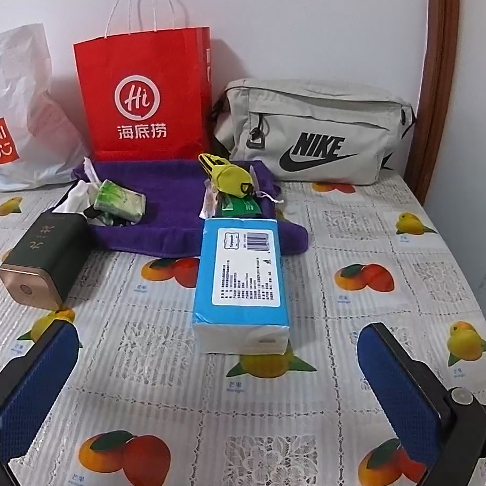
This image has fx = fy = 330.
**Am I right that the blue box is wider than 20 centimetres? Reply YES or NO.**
NO

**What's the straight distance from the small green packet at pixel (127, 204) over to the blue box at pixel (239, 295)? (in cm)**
around 25.0 centimetres

